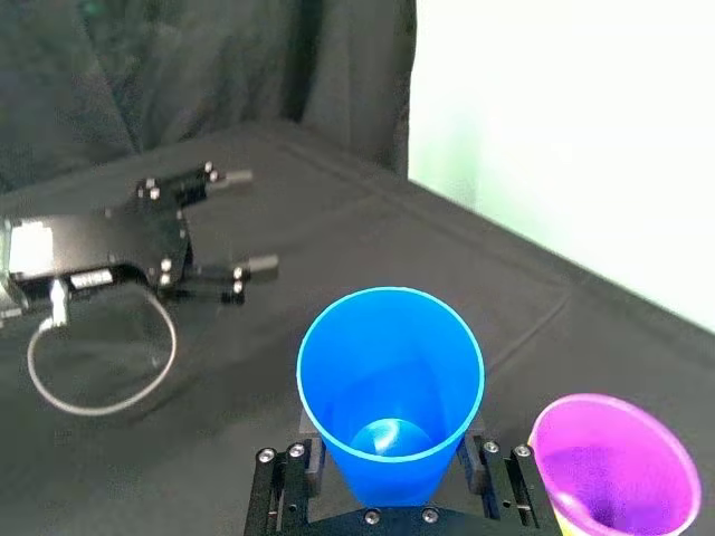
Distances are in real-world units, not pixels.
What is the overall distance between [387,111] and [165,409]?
0.613 m

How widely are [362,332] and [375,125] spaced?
689 millimetres

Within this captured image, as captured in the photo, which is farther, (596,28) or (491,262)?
(596,28)

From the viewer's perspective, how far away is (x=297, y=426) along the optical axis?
30.8 cm

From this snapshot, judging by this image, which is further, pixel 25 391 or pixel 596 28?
pixel 596 28

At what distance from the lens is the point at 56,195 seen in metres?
0.576

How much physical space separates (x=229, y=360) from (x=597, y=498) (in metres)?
0.268

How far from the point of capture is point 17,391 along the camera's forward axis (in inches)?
13.25

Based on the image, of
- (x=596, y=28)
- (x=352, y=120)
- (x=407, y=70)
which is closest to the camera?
(x=596, y=28)

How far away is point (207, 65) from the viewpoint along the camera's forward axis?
2.188 ft

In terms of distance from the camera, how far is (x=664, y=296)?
0.640 metres

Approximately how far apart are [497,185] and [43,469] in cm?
75.3

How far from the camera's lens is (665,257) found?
2.023 ft

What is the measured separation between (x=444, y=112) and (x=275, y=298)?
592mm

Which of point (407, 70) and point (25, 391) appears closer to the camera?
point (25, 391)

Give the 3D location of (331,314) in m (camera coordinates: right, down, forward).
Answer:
(-0.011, 0.015, 0.164)

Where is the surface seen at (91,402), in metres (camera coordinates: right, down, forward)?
(-0.202, 0.095, 0.325)

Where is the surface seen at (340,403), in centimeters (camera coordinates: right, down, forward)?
(-0.9, 5.4, 18.3)

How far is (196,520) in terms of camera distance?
261 mm

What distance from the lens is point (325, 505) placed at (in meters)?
0.265

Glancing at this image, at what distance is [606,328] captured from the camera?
0.366 metres

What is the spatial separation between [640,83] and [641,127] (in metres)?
0.056

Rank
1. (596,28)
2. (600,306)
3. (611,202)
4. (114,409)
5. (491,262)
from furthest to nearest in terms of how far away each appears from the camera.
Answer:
(611,202) → (596,28) → (491,262) → (600,306) → (114,409)
